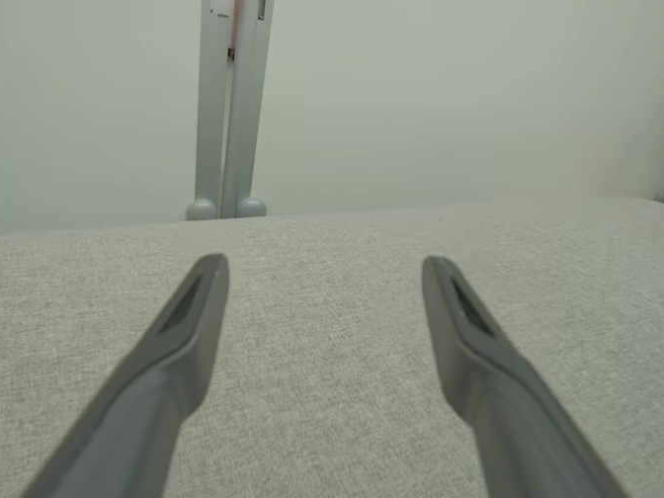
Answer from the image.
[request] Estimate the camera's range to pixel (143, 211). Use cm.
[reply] 60.2 centimeters
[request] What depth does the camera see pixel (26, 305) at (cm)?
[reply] 21.6 centimeters
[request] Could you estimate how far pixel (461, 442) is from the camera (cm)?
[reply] 19.3 centimeters
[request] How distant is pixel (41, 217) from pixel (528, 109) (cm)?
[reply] 73.3 centimeters
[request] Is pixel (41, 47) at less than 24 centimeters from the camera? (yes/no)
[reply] no
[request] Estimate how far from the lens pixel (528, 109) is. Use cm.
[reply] 79.9 centimeters
